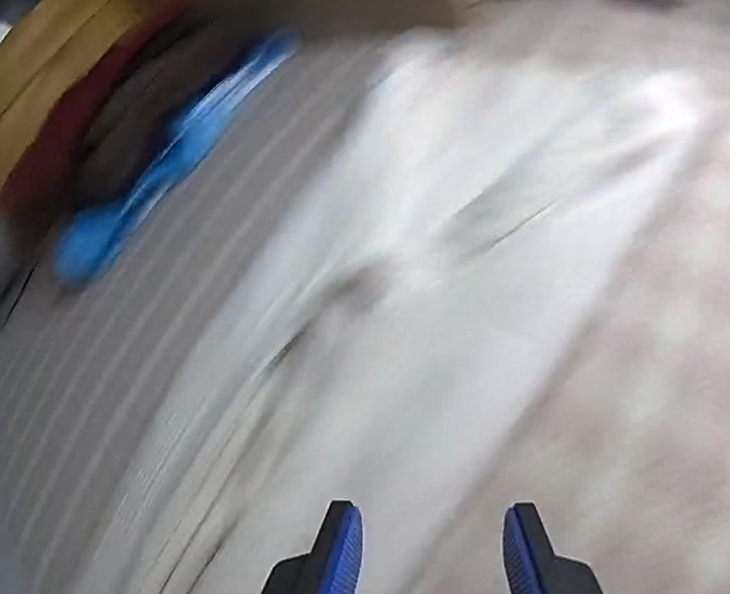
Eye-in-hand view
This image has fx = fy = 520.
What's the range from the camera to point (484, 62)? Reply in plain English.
Point (484, 62) lies at roughly 31.7 centimeters from the camera.
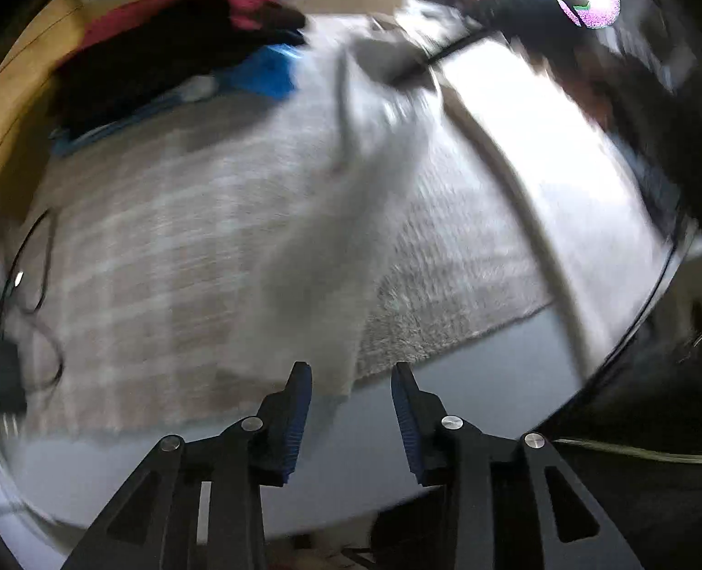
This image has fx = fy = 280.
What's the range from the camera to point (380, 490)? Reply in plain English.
Point (380, 490) lies at roughly 12.5 centimeters from the camera.
